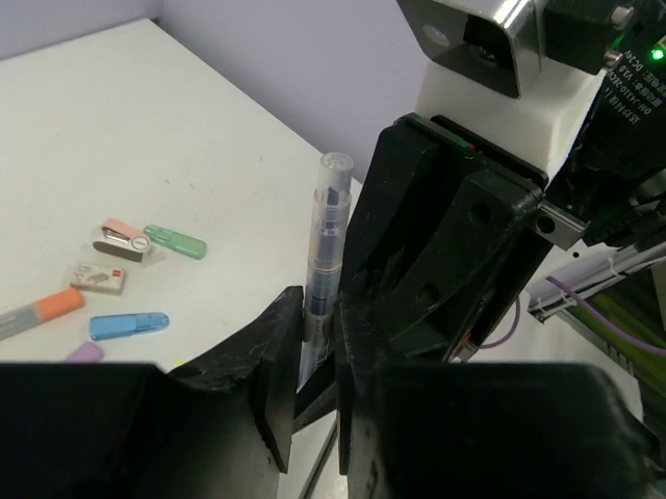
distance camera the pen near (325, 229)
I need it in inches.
4 inches
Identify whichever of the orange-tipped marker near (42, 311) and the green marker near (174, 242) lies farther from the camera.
the green marker
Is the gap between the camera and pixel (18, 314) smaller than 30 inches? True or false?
true
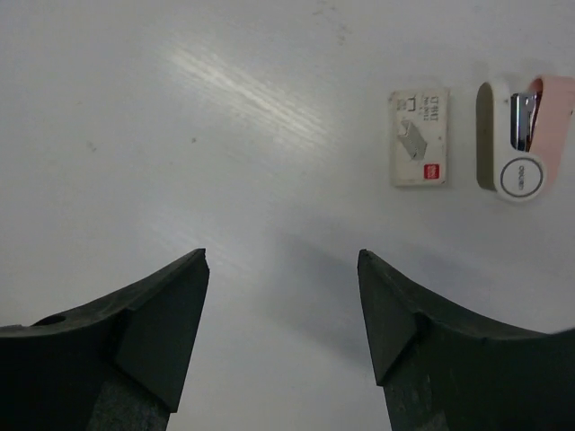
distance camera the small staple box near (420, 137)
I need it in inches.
8 inches
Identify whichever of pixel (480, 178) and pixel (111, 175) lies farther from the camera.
pixel (111, 175)
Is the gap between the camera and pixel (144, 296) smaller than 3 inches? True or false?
false
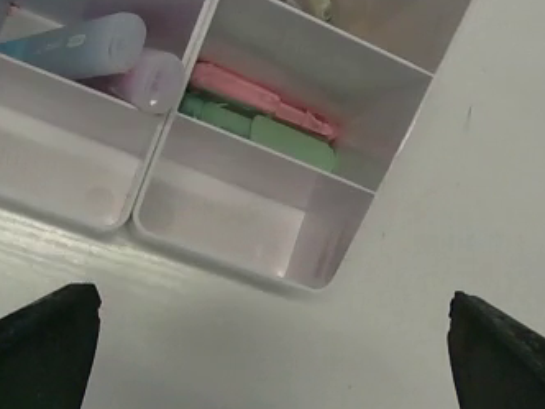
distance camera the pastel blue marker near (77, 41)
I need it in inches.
10 inches
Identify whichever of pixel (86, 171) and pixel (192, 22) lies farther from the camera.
pixel (86, 171)
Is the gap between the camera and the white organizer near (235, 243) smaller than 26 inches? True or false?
true
